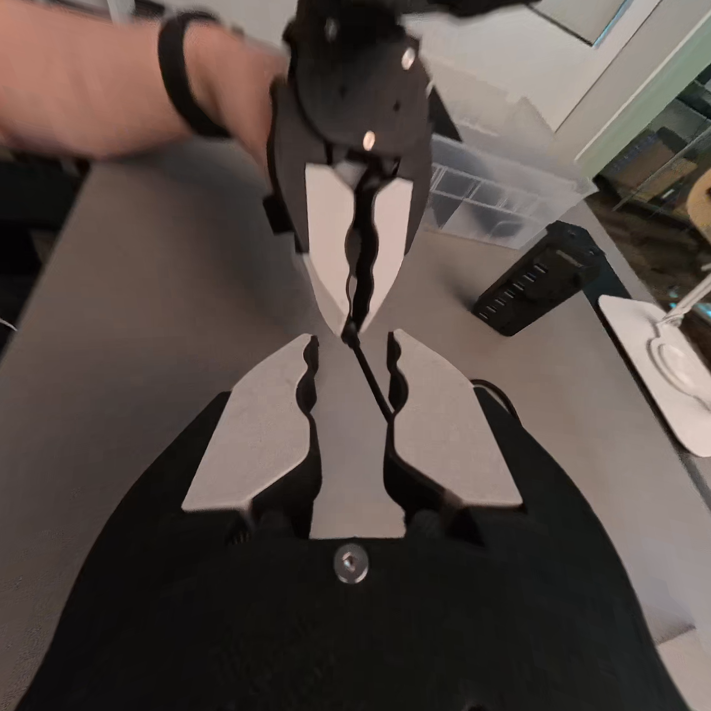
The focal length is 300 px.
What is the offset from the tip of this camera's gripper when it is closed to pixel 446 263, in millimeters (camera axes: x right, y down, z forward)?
(107, -100, 206)

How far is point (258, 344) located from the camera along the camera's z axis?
223 millimetres

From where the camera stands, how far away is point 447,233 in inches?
14.83

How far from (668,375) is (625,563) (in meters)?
0.272

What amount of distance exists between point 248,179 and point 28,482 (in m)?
0.295

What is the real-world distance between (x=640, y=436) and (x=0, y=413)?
521mm

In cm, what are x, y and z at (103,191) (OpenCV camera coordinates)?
(-20.5, -13.3, 24.2)

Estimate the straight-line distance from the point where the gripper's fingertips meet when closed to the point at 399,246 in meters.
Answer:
0.073

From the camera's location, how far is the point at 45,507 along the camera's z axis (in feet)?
0.476

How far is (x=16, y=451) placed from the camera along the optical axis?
151 millimetres

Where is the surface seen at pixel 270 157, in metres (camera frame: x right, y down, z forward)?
(-0.040, -0.093, 0.140)

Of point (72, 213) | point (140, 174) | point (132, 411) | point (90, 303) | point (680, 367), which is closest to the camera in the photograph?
point (132, 411)

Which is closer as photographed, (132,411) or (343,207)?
(343,207)

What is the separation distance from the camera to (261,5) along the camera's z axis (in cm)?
188.5

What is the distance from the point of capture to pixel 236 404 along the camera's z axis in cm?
8.9

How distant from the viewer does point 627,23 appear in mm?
2184

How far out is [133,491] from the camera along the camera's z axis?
0.065 metres

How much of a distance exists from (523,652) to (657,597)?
0.327 meters

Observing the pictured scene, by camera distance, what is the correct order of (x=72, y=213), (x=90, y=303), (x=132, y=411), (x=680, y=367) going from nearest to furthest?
(x=132, y=411) → (x=90, y=303) → (x=72, y=213) → (x=680, y=367)

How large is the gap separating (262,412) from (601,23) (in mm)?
3726

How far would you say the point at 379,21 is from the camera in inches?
5.22

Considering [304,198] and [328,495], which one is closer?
[304,198]

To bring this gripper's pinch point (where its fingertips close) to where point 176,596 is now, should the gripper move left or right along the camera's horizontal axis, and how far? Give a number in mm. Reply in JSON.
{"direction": "left", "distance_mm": 27}

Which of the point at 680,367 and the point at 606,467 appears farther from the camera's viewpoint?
the point at 680,367

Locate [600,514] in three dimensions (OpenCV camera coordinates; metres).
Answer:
(0.210, 0.136, 0.255)

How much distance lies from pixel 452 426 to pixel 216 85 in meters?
0.240

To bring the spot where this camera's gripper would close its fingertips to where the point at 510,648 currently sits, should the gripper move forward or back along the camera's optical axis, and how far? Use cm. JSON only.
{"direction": "back", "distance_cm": 10.4}
